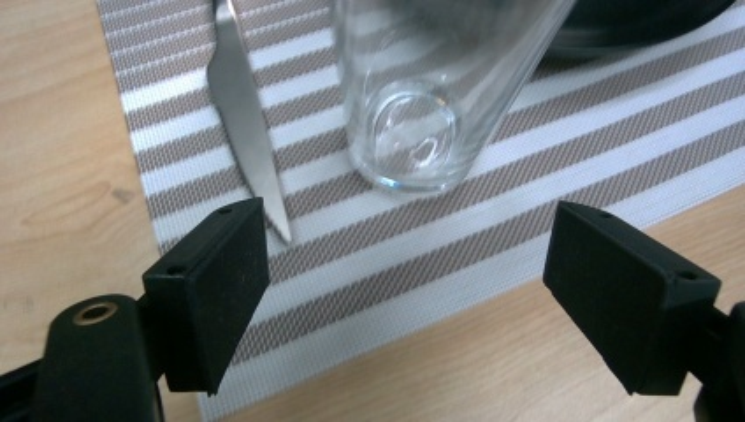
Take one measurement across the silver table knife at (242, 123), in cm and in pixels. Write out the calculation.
True size ≈ 1.7 cm
Edges: (226, 128), (263, 118)
Apparent size = √((263 − 226)² + (128 − 118)²) = 38 px
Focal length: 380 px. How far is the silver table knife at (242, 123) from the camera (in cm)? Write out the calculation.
Depth = focal length × true size / apparent size = 380 × 1.7 / 38 = 17.0 cm
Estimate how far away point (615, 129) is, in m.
0.174
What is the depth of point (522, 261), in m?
0.154
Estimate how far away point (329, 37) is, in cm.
18.9
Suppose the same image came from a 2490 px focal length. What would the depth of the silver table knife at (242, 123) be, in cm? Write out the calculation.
Depth = focal length × true size / apparent size = 2490 × 1.7 / 38 = 111.4 cm
